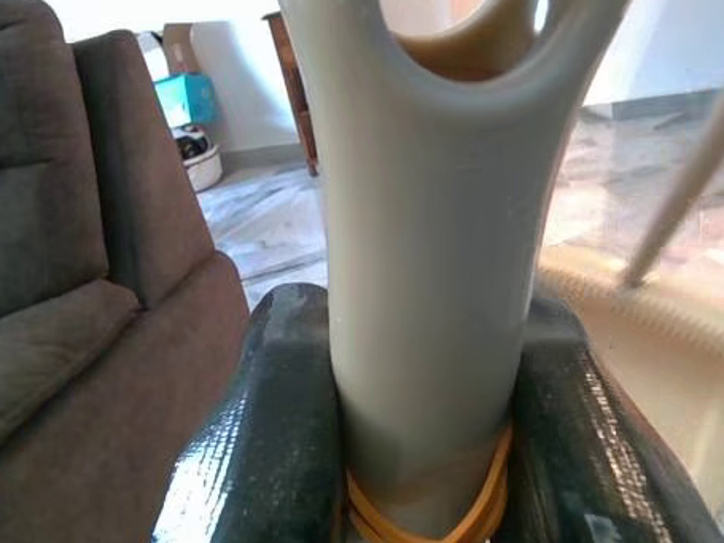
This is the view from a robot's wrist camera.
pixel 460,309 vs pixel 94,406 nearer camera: pixel 460,309
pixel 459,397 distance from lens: 64 mm
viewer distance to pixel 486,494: 67 mm
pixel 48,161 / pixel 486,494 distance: 892 mm
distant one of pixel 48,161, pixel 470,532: pixel 48,161
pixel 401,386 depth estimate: 63 mm
